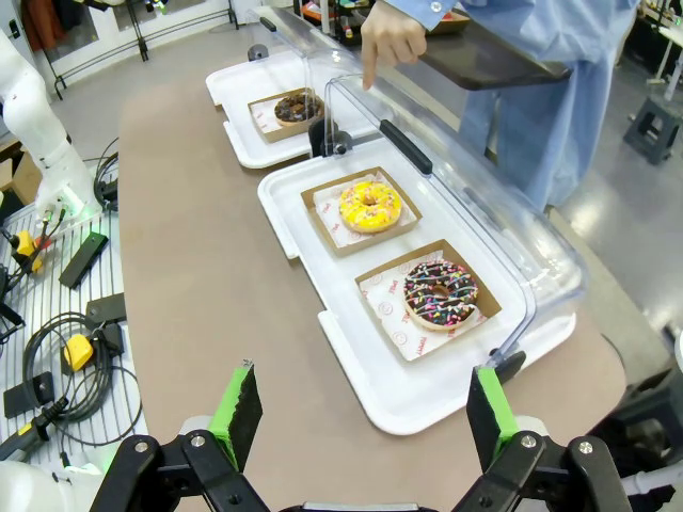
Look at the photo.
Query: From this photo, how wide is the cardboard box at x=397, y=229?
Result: 14.5 cm or so.
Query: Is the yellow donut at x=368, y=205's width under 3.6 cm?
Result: No.
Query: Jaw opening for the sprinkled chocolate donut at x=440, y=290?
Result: About 9.0 cm across.
